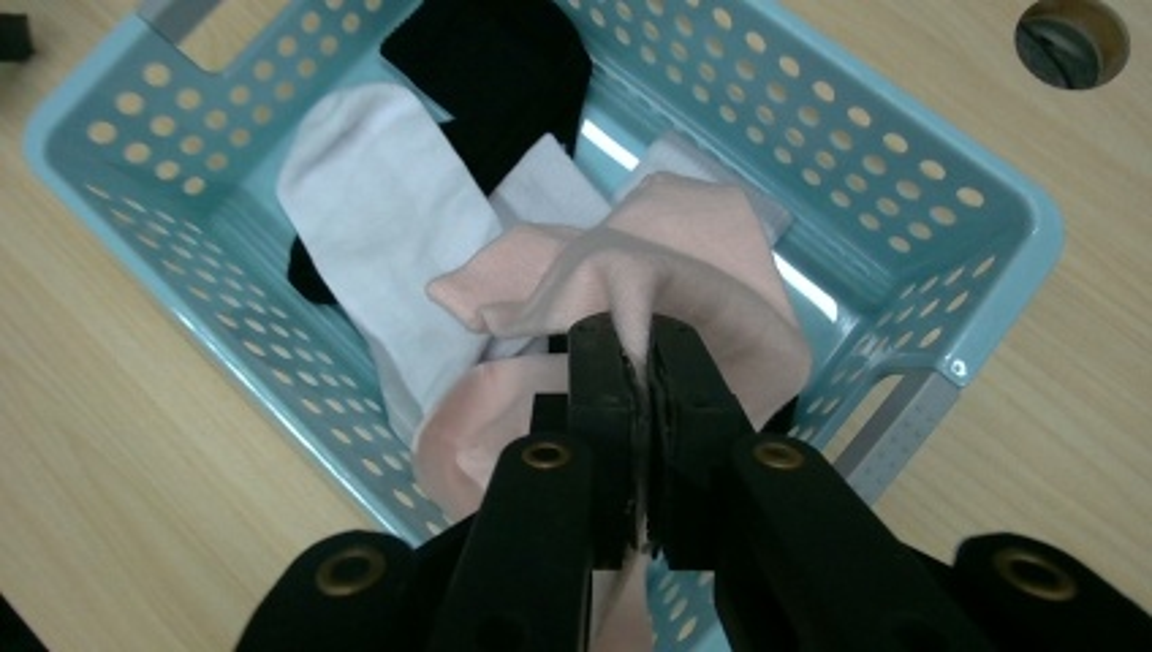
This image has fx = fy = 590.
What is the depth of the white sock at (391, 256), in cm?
26.0
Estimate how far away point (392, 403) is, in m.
0.238
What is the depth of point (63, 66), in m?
0.318
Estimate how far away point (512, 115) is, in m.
0.268
